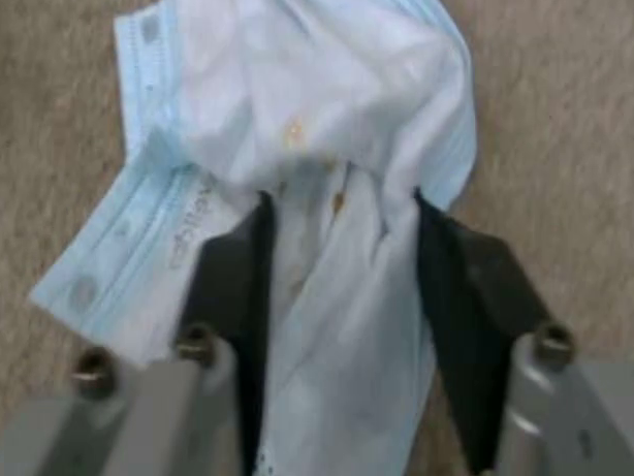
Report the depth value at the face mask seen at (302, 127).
About 11.6 cm from the camera.
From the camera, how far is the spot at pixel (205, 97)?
Maybe 12.4 cm.
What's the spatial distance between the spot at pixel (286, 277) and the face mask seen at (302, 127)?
2.7 cm or so.
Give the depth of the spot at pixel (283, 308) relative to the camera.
12.0 cm, roughly.
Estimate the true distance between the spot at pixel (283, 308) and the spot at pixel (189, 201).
The distance is about 3.1 cm.
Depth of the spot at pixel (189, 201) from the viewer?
Roughly 12.4 cm from the viewpoint.
